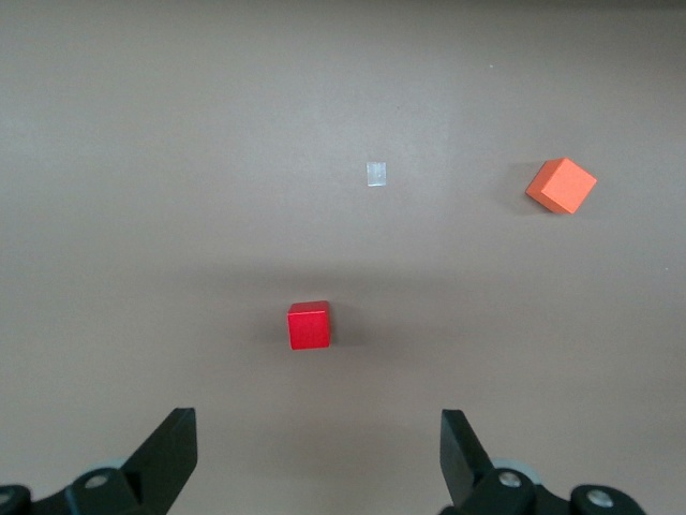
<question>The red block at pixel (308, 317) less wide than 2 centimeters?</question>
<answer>Nope</answer>
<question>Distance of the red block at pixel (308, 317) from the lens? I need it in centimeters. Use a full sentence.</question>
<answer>Along the camera's viewing axis, the red block at pixel (308, 317) is 52.1 centimeters out.</answer>
